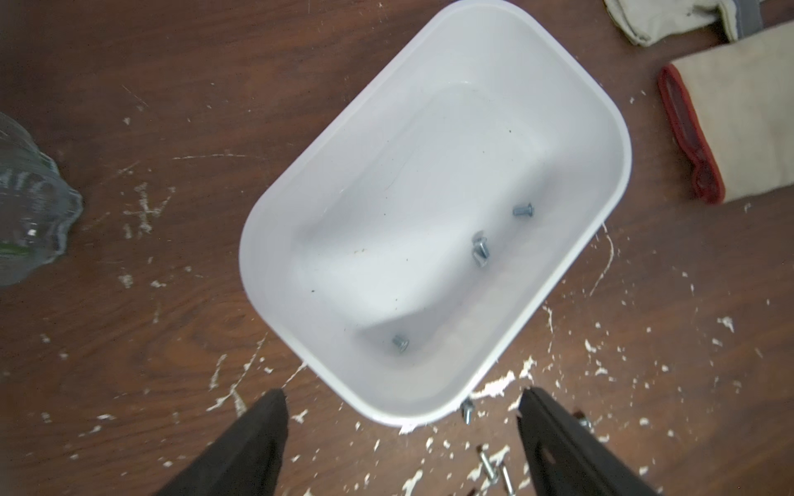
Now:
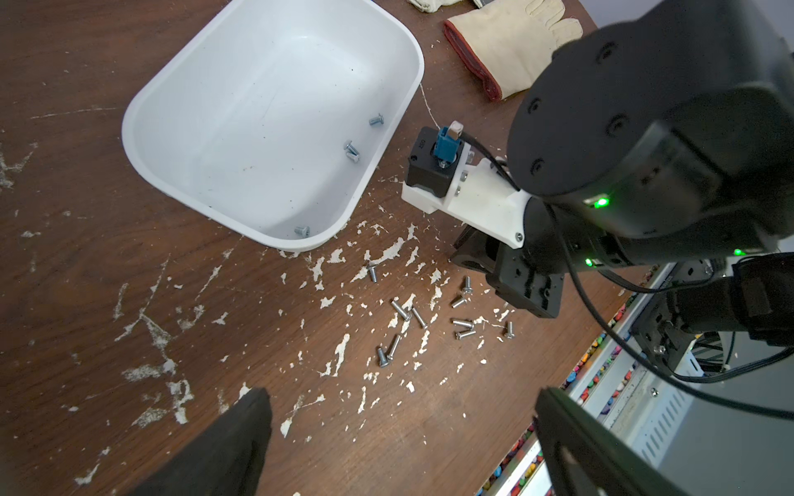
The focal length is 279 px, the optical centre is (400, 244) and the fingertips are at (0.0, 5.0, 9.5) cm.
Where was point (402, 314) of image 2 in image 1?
[487, 468]
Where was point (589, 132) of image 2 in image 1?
out of view
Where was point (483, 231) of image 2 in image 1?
out of view
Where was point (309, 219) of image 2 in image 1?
[411, 328]
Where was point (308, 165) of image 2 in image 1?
[425, 257]
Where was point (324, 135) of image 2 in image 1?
[452, 219]
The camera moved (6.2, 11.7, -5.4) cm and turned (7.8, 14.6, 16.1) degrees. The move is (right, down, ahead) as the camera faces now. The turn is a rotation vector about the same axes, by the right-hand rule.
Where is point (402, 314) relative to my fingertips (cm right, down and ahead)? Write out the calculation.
In image 1: (487, 468)
Lens distortion: small
With the camera's turn undone = (487, 468) rotated by (-7.8, -14.6, -16.1) degrees = (485, 491)
Disparity in y = 491 - 314 = 177 px
Pixels from centre = 491 - 244 = 247 px
Depth = (focal length * move down - pixels from centre * move ahead) / disparity = (279 * 11.7 - 247 * (-5.4)) / 177 = (3264.3 - (-1333.8)) / 177 = 4598.1 / 177 = 26.0 cm
Right of the camera ≈ 0.2 cm
Down from the camera ≈ 6.1 cm
Offset = (right, down, depth) - fingertips = (0.2, 6.1, 26.0) - (0.0, 5.0, 9.5) = (0.2, 1.1, 16.5) cm
Between the fingers? no
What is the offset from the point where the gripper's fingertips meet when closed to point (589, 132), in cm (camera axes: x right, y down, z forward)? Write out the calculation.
In image 1: out of view, so can't triangulate
Depth ≈ 8.6 cm
Right of the camera ≈ 5.8 cm
Down from the camera ≈ -3.3 cm
Offset = (right, down, depth) - fingertips = (5.8, -3.3, 8.6) - (0.0, 5.0, 9.5) = (5.8, -8.3, -0.9) cm
Between the fingers? no
